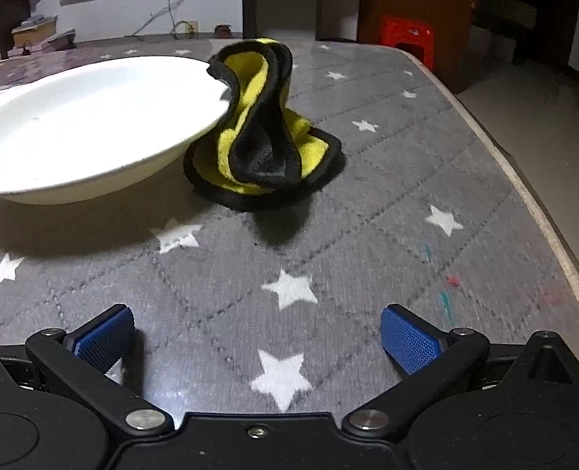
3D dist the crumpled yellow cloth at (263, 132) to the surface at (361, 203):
0.066 metres
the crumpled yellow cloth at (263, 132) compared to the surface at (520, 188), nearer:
the crumpled yellow cloth at (263, 132)
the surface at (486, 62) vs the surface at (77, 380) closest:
the surface at (77, 380)
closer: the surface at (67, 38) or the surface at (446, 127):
the surface at (446, 127)
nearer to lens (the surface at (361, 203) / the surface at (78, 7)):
the surface at (361, 203)
